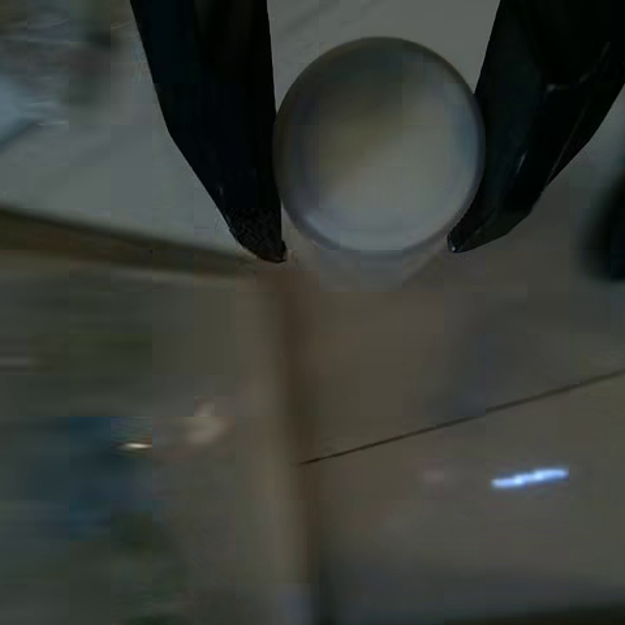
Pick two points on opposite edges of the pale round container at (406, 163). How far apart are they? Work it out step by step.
Physical span: about 3.4 cm
Edges: (275, 163), (482, 163)
Span in the image = 482 - 275 = 207 px
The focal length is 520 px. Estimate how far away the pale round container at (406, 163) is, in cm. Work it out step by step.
Distance from the camera = focal length * physical span / span in the image = 520 * 3.4 / 207 = 8.5 cm
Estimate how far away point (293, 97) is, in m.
0.084
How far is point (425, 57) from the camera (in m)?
0.082
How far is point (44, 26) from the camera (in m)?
0.864
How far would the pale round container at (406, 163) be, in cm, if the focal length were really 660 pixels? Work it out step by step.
Distance from the camera = focal length * physical span / span in the image = 660 * 3.4 / 207 = 10.8 cm
